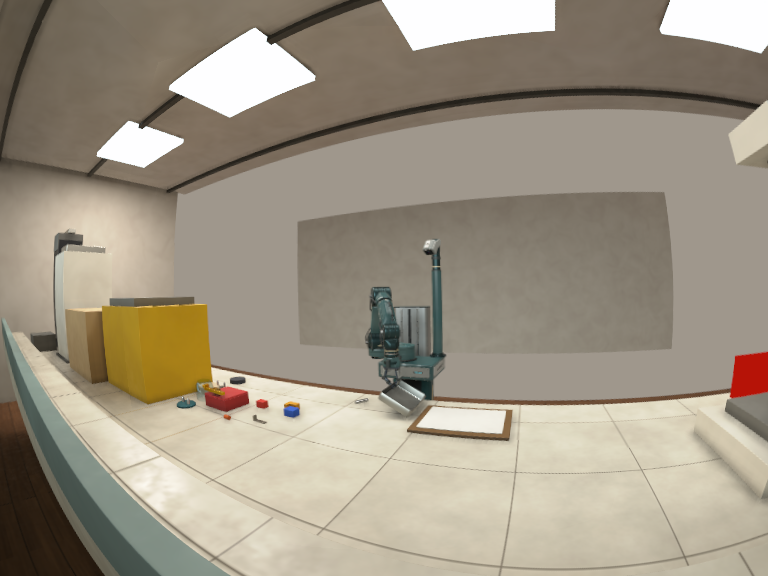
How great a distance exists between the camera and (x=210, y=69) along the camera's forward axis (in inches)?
81.44

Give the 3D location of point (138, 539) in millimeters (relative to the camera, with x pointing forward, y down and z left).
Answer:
(162, 203, 198)

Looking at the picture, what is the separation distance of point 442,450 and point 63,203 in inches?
220.21

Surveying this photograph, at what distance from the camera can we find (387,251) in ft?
25.05

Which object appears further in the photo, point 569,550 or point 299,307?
point 299,307

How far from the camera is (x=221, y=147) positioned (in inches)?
146.16

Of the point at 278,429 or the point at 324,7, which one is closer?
the point at 278,429

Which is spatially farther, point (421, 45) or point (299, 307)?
point (299, 307)

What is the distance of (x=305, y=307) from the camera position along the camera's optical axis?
8.56 meters

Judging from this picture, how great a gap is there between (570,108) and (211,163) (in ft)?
15.43

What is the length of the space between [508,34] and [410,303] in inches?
235.56

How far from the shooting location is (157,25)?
1.44m

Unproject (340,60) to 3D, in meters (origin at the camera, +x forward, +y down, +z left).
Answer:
(2.296, -1.875, 0.359)

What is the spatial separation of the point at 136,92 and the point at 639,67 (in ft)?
15.01

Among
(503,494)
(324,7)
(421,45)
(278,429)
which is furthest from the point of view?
(421,45)

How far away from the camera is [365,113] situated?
10.646ft

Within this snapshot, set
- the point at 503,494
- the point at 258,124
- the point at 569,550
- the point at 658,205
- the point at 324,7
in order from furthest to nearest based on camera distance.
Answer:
1. the point at 658,205
2. the point at 258,124
3. the point at 324,7
4. the point at 503,494
5. the point at 569,550

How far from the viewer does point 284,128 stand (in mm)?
3448

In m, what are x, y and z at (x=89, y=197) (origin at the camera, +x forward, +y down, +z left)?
(3.552, -1.378, 4.484)

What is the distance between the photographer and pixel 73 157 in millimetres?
2886

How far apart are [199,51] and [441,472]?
119.38 inches

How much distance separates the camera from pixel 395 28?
1.92 m

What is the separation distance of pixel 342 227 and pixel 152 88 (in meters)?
6.06
